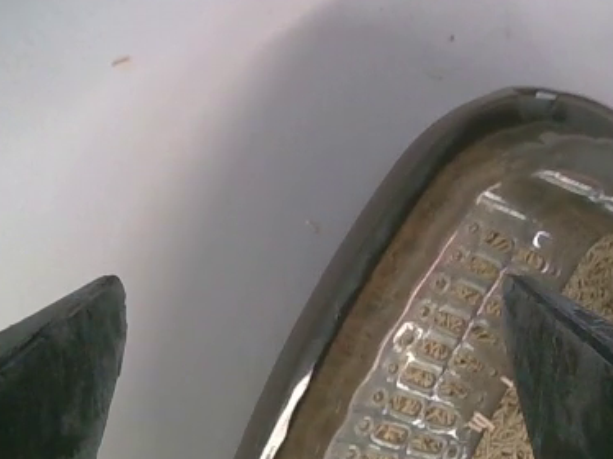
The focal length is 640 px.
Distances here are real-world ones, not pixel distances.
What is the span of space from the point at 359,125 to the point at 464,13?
6.5cm

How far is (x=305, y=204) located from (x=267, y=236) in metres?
0.020

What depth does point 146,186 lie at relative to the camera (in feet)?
0.779

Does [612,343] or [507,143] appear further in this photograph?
[507,143]

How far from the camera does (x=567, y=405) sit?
11.0 cm

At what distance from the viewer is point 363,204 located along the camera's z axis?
0.860 ft

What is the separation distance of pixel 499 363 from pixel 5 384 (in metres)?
0.156

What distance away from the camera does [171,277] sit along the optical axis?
9.68 inches

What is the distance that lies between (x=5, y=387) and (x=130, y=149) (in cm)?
14.9

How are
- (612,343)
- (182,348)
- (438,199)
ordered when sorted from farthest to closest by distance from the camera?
1. (182,348)
2. (438,199)
3. (612,343)

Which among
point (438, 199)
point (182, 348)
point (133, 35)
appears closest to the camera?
point (438, 199)

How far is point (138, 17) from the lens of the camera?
0.226 m

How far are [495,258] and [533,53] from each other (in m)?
0.118

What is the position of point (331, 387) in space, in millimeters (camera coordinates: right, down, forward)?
(8, 49, 198)

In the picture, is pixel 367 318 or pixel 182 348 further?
pixel 182 348

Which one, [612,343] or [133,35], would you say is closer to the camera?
[612,343]

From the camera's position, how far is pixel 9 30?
0.709 feet

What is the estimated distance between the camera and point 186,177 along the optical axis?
0.241 meters

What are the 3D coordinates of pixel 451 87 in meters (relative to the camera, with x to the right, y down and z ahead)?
(0.061, -0.059, 0.264)

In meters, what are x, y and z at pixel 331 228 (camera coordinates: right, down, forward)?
(0.010, 0.000, 0.260)

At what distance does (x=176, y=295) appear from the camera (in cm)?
24.8

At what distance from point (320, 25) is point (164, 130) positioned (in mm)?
72

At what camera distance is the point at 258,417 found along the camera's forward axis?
0.205 meters
